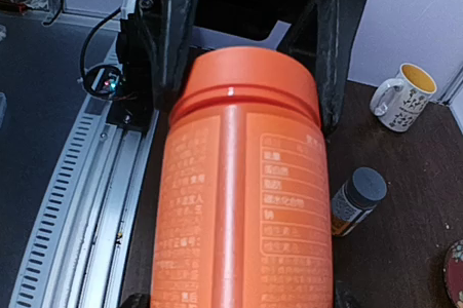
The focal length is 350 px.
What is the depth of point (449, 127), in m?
0.736
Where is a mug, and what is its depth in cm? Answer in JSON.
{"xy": [400, 98], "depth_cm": 61.5}
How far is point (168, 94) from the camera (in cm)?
10.3
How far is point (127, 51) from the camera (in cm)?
48.2
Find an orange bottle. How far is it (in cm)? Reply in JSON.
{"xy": [243, 303], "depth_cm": 6.7}
